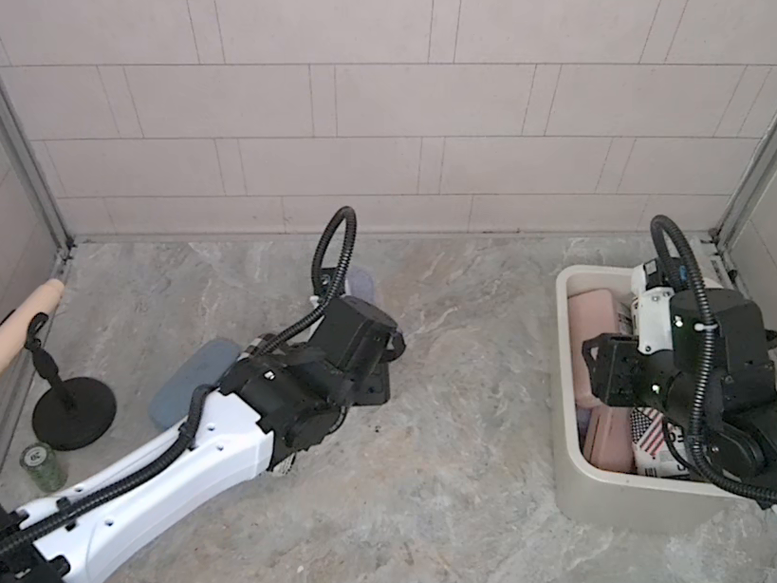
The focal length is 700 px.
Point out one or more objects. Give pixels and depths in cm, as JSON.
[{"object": "black microphone stand", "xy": [73, 414], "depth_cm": 97.0}]
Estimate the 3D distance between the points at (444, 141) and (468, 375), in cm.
37.6
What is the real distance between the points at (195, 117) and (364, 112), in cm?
26.1
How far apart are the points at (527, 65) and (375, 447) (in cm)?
59.4
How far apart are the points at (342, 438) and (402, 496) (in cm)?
11.8
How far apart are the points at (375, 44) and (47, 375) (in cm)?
63.2
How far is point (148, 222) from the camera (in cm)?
123.5
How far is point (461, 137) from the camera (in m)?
1.121
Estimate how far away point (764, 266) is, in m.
1.148
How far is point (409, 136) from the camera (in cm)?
111.5
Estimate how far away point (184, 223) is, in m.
1.246
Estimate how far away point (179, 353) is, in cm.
106.3
